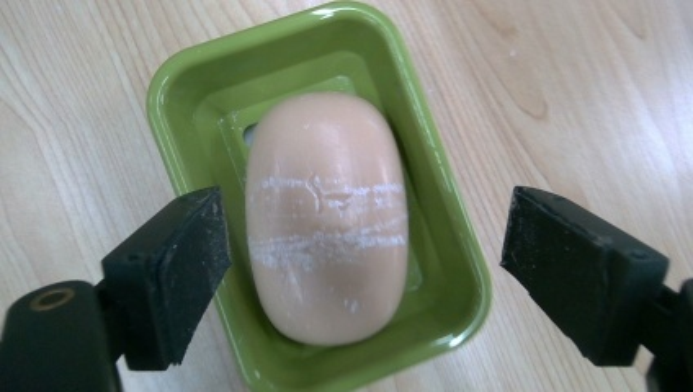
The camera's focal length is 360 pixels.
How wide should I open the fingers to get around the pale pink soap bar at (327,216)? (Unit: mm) 54 mm
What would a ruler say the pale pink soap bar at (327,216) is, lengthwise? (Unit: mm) 85 mm
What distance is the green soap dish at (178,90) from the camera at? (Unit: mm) 124 mm
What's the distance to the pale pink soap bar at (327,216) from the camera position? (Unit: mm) 112 mm
